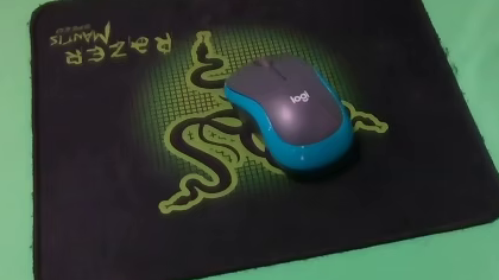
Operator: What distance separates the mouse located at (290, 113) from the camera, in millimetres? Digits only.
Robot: 417
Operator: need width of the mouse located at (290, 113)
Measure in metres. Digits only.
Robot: 0.052
